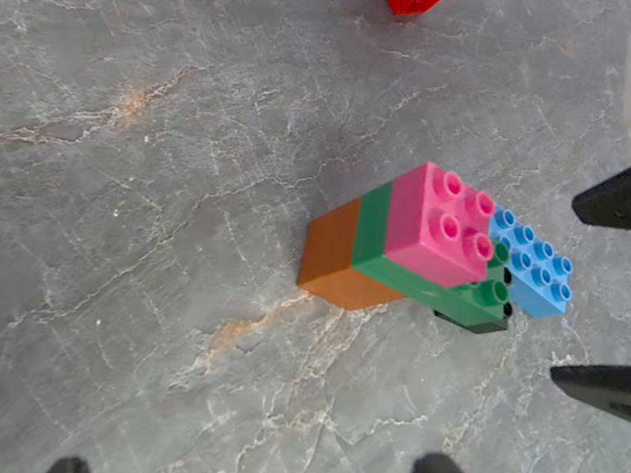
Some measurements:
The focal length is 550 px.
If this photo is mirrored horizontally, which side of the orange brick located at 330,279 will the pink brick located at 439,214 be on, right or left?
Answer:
Left.
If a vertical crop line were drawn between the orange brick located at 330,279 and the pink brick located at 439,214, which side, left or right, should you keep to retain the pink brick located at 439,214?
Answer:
Right.
